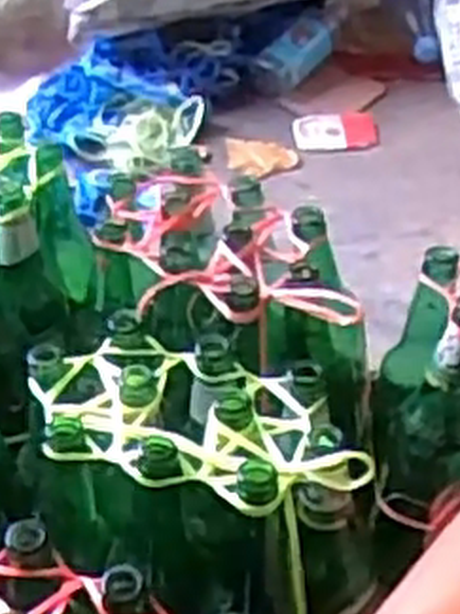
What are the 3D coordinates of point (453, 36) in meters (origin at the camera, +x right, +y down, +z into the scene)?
(0.281, -0.342, 1.456)

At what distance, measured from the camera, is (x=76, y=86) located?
4.629 feet

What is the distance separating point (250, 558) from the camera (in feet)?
2.533

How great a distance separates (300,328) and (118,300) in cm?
16.6

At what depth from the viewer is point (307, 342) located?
0.922m

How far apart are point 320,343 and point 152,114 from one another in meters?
0.560

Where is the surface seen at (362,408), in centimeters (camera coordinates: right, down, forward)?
(12.3, 9.5, 107.3)

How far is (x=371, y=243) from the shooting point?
1.236 meters

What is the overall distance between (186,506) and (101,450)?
0.280 ft

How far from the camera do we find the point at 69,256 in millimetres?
1068

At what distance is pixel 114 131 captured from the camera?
4.479 feet

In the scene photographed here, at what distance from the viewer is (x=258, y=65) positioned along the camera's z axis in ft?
4.789

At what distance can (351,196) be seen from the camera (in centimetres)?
128.7

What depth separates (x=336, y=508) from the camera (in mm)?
725

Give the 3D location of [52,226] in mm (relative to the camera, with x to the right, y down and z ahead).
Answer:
(-171, -77, 1073)

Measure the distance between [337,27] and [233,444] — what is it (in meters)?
0.922

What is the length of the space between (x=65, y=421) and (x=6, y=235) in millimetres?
242

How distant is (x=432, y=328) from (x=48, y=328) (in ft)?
1.074
